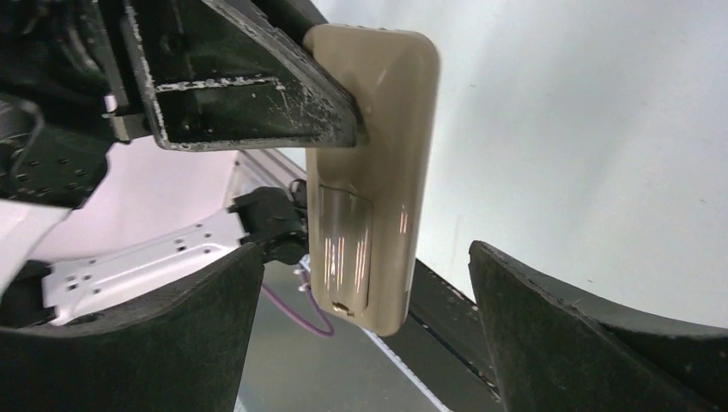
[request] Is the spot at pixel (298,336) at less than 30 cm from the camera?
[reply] No.
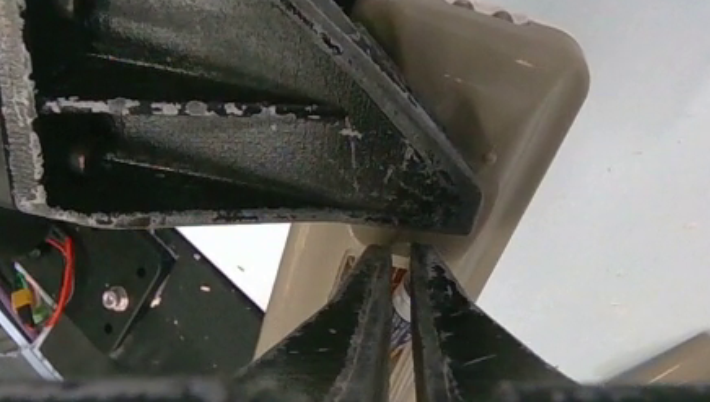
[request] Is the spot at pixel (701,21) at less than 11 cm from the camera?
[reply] No.
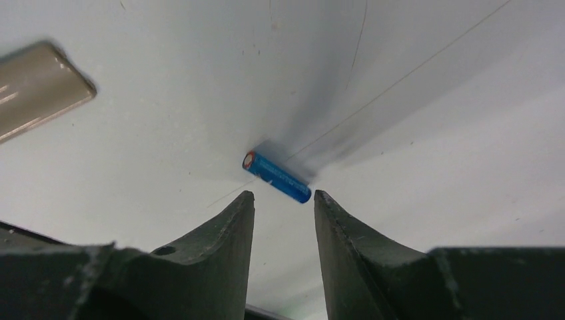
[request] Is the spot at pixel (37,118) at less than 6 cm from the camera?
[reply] No.
